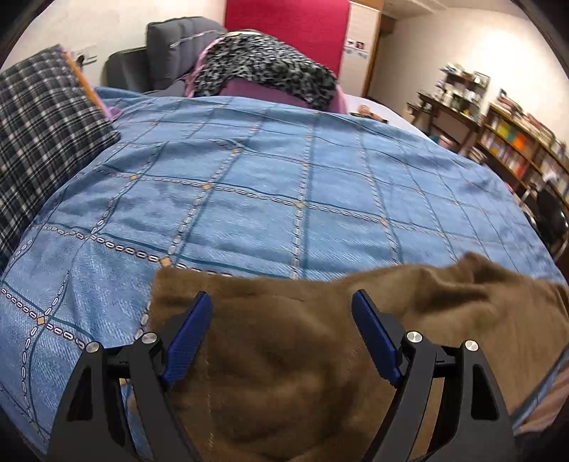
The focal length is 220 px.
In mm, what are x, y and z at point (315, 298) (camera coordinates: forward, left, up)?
(165, -27, -50)

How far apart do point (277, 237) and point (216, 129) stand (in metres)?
0.322

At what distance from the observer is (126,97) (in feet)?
1.563

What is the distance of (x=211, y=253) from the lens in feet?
0.714

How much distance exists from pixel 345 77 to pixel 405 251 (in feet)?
12.035

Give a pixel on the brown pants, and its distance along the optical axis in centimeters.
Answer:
(284, 355), 12.9 centimeters

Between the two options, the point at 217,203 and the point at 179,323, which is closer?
the point at 179,323

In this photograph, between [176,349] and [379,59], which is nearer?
[176,349]

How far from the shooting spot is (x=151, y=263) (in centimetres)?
19.3

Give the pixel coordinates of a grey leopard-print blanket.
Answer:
[263, 67]

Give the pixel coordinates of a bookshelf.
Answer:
(519, 141)

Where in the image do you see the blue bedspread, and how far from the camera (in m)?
[267,185], 0.311 m

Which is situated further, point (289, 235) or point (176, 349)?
point (289, 235)

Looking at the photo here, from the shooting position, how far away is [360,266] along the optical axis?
23.6 cm

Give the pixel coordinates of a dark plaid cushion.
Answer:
[46,135]

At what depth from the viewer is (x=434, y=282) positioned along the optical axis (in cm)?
17.9

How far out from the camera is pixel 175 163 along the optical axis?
31.2 centimetres

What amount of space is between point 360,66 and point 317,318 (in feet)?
13.259

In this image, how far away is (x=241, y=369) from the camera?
122 mm

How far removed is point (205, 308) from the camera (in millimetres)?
101

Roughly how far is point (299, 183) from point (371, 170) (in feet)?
0.618

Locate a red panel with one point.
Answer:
(288,17)

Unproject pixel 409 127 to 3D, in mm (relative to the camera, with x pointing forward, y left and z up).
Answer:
(1559, -1160, 982)
